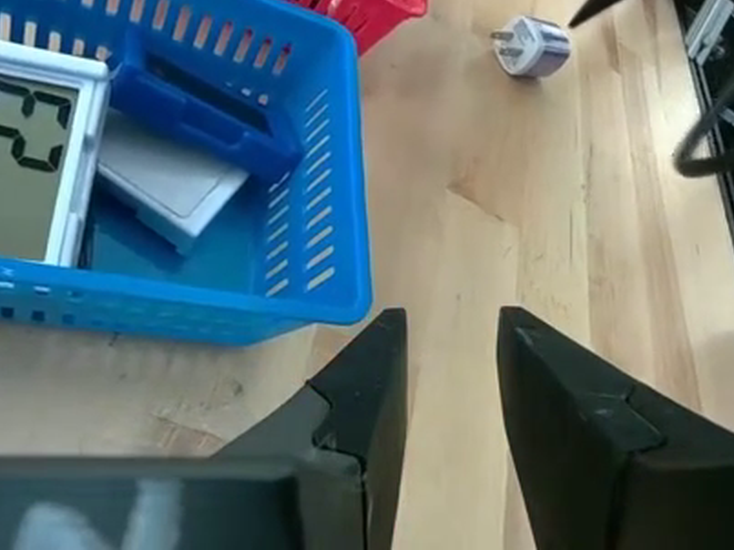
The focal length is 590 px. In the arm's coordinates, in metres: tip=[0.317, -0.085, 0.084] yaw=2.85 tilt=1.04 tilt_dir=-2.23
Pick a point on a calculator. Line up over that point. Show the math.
Calculator: at (6, 159)
Where the gripper would land: (267, 445)
Gap right in the image ≈ -0.089 m
Gap up in the image ≈ 0.050 m
Image right, in the arm's axes = (cos(yaw), sin(yaw)) = (cos(2.85), sin(2.85)) = (-0.958, 0.287)
Image up, in the arm's axes = (-sin(yaw), cos(yaw)) = (-0.287, -0.958)
Move = gap right × image right + gap up × image up = -0.089 × (-0.958, 0.287) + 0.050 × (-0.287, -0.958) = (0.071, -0.073) m
Goal = tip + move = (0.317, -0.085) + (0.071, -0.073) = (0.388, -0.158) m
Distance to move = √(0.071² + (-0.073)²) = 0.102 m
Lined up before the move (within 0.02 m)? 0.102 ≥ 0.02, so no
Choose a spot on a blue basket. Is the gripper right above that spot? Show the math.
Blue basket: at (306, 168)
Where the gripper would land: (267, 445)
Gap right in the image ≈ -0.009 m (measured in the arm's xy plane; from this camera angle, the point appears right of the landing spot)
Gap up in the image ≈ 0.083 m
Image right, in the arm's axes = (cos(yaw), sin(yaw)) = (cos(2.85), sin(2.85)) = (-0.958, 0.287)
Image up, in the arm's axes = (-sin(yaw), cos(yaw)) = (-0.287, -0.958)
Move = gap right × image right + gap up × image up = -0.009 × (-0.958, 0.287) + 0.083 × (-0.287, -0.958) = (-0.015, -0.082) m
Goal = tip + move = (0.317, -0.085) + (-0.015, -0.082) = (0.302, -0.167) m
Distance to move = √((-0.015)² + (-0.082)²) = 0.083 m
Lined up (within 0.02 m)? 0.083 ≥ 0.02, so no
